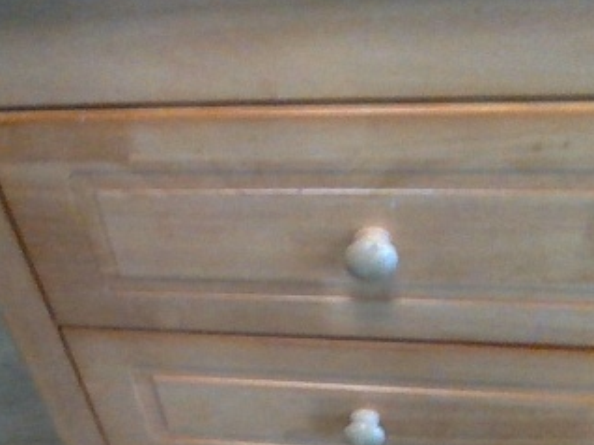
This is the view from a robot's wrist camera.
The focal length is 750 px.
Q: Identify whichever of the drawer at (529, 417) and the round knob at (372, 258) lies farther from the camera.
A: the drawer
